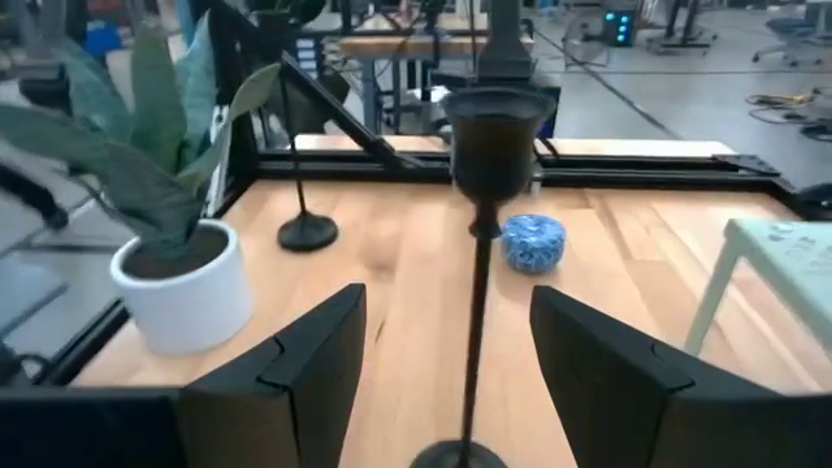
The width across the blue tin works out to 0.059m.
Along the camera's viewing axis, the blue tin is 0.406m out.
